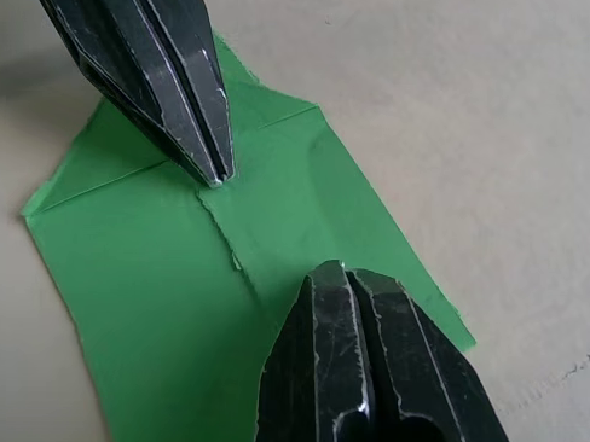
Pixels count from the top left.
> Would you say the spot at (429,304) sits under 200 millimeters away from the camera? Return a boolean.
True
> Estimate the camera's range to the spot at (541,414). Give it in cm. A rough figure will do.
9 centimeters.
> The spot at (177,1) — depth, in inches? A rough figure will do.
4 inches.
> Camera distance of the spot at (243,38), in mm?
144 millimeters.
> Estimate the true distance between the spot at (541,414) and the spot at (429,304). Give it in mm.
30 millimeters.
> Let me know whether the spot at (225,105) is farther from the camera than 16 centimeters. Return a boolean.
False
